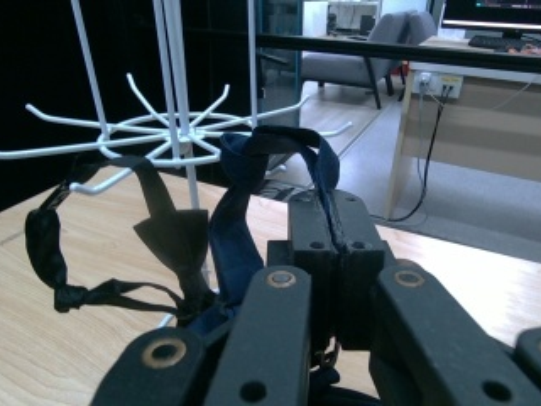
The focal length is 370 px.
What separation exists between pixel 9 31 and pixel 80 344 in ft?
3.52

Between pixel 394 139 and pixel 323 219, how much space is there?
2.57m

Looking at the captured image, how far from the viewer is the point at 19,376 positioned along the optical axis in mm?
321

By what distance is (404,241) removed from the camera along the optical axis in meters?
0.47

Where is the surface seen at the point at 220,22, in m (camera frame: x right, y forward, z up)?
(-0.168, 1.266, 0.616)

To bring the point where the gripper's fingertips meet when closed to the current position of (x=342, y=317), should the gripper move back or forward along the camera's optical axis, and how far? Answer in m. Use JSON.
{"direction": "back", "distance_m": 0.030}

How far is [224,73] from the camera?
1381mm

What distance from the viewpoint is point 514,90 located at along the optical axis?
116.8 cm

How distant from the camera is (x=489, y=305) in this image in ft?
1.22

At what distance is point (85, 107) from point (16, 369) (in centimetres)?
116.7

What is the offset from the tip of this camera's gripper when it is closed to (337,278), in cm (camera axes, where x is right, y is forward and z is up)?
(-0.1, -3.0, -1.0)

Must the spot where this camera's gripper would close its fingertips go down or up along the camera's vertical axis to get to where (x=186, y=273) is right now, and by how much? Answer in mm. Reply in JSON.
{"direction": "down", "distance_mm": 36}

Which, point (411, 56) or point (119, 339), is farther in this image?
point (411, 56)

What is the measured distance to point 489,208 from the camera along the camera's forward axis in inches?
67.81

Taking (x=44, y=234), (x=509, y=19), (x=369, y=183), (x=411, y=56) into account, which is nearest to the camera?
(x=44, y=234)

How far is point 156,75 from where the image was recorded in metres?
1.42

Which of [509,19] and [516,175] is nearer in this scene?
[516,175]

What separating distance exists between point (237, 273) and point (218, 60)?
1333 mm

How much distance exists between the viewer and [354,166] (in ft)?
7.01

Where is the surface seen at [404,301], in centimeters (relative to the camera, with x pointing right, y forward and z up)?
(2.4, 6.3, -1.7)

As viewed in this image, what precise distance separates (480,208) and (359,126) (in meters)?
1.23

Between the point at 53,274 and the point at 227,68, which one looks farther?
the point at 227,68

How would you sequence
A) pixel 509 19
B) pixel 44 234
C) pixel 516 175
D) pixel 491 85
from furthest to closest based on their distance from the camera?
pixel 509 19, pixel 516 175, pixel 491 85, pixel 44 234

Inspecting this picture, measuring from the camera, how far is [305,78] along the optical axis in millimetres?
2991

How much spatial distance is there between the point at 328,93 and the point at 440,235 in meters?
2.31

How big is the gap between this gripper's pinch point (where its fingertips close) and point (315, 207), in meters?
0.01

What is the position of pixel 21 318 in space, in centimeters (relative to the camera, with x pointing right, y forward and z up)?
(-24.4, 37.4, -11.4)
